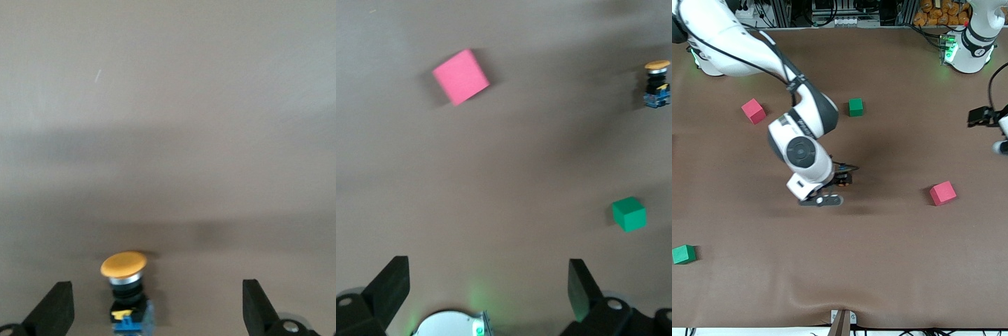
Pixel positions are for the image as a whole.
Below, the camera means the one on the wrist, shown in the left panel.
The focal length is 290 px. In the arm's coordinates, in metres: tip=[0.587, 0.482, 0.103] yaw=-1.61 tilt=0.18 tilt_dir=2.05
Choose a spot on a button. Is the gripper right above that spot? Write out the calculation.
Button: at (129, 297)
Where the gripper would land: (182, 222)
Offset right in the image ~ -0.044 m
Offset up in the image ~ -0.062 m
Image right, in the arm's axes = (cos(yaw), sin(yaw)) = (cos(-1.61), sin(-1.61)) = (-0.039, -0.999)
Image up, in the arm's axes = (-sin(yaw), cos(yaw)) = (0.999, -0.039)
Move = offset right * image right + offset up * image up = -0.044 * (-0.039, -0.999) + (-0.062) * (0.999, -0.039) = (-0.060, 0.046) m
Target = tip + move = (0.587, 0.482) + (-0.060, 0.046) = (0.527, 0.528) m
Distance to move = sqrt((-0.060)**2 + 0.046**2) = 0.076 m
Lined up (within 0.02 m)? 0.076 >= 0.02, so no
